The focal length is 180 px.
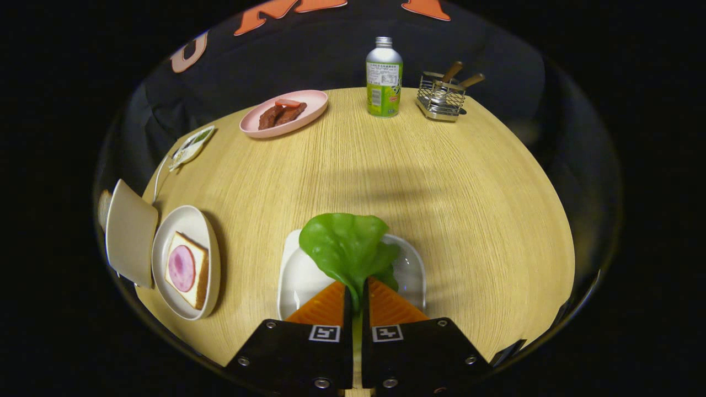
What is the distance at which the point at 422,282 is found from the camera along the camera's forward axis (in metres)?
0.15

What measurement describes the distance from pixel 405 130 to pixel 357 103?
0.518ft

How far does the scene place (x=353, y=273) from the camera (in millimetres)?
136

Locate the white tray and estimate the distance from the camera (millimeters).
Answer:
[411,269], 164 millimeters

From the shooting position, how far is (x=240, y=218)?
0.21 meters

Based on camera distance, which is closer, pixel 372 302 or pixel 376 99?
pixel 372 302

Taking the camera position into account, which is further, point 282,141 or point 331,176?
point 282,141

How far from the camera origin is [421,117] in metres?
0.31

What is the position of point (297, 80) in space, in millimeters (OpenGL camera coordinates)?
(-202, 471, -430)

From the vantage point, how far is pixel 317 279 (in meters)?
0.17

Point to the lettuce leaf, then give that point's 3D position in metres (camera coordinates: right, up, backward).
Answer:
(347, 248), at (-0.010, -0.041, -0.145)

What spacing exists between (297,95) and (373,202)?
1.327 feet

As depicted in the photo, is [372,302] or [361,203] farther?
[361,203]

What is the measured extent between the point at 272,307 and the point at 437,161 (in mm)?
309

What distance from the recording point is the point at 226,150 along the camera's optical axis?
302 millimetres

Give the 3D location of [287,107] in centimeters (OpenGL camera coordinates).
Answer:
(-15.8, 25.1, -32.3)

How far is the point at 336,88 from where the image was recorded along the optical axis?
472mm

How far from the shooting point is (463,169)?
0.780 ft

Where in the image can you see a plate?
(190, 220)

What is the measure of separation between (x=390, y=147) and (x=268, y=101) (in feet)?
1.24
